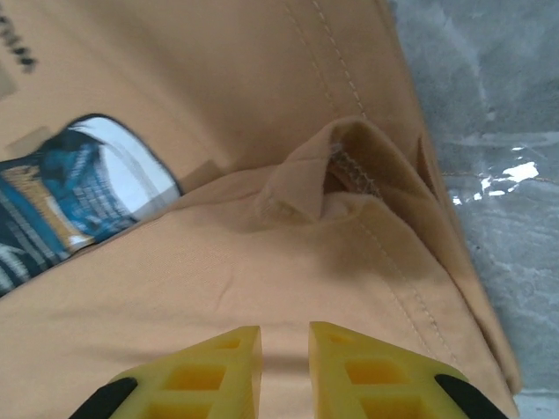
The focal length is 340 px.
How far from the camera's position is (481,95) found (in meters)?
0.081

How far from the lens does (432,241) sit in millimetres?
92

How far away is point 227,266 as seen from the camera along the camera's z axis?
0.120 m

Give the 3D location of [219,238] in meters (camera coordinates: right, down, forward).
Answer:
(-0.020, 0.010, 0.115)

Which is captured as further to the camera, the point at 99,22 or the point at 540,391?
the point at 540,391

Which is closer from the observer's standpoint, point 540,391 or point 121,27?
point 121,27

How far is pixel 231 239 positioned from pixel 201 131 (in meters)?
0.036

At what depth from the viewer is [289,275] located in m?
0.115

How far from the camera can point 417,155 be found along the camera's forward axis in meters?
0.088

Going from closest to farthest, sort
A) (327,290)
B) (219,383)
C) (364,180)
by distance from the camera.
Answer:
(219,383), (364,180), (327,290)

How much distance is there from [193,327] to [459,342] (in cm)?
9.5

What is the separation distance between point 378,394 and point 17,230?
0.149m

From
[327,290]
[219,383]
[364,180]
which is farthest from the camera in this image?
[327,290]

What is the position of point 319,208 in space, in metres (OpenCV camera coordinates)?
(0.008, 0.000, 0.070)

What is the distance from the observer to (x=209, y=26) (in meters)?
0.087

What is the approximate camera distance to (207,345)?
0.078 metres

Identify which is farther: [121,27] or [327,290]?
[327,290]

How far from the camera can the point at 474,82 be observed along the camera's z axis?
80mm

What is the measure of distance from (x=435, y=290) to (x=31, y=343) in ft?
0.637

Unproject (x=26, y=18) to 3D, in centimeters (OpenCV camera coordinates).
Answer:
(-7.2, -5.4, 9.7)

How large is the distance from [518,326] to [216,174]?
0.108 m

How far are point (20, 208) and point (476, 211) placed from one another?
160 millimetres

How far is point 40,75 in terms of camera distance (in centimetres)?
10.5
